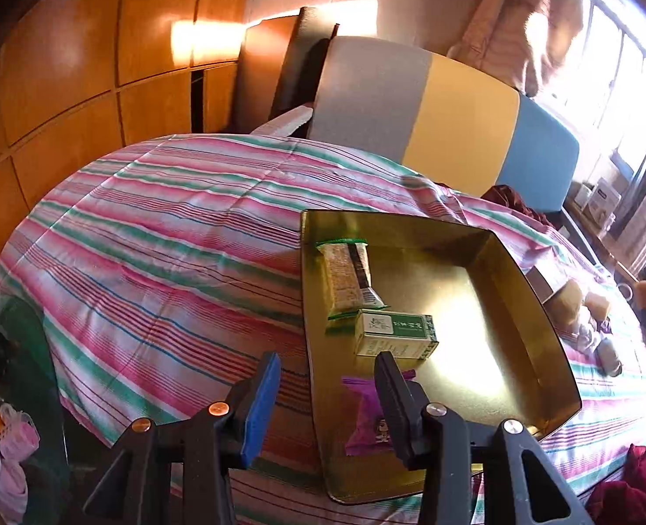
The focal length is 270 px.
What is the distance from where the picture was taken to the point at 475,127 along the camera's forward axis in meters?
0.782

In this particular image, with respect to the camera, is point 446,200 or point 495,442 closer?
point 495,442

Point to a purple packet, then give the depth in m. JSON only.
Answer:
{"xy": [368, 418], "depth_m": 0.172}

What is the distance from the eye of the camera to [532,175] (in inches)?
31.08

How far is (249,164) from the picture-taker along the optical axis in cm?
46.2

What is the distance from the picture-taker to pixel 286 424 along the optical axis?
17.7 centimetres

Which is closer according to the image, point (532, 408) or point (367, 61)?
point (532, 408)

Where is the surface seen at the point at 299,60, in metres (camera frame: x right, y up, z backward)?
(-0.098, 0.825, -0.863)

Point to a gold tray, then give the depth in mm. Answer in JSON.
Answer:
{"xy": [521, 313], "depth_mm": 265}

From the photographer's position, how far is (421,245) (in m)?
0.343

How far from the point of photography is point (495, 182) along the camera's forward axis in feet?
2.823

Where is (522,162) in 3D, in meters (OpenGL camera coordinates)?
(0.768, 0.410, -0.782)

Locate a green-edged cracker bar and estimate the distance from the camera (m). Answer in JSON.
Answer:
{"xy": [348, 278], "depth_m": 0.260}

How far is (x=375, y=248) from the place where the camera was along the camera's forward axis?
33.4cm

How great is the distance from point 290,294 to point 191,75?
1061 mm

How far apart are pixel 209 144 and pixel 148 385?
49.7 cm

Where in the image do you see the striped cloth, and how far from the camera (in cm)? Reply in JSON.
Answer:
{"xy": [166, 226], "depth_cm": 31.9}

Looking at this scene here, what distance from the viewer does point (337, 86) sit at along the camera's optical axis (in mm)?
851

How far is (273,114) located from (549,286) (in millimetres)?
1122

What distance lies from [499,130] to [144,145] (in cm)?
113.4

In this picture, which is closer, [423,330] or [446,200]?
[423,330]
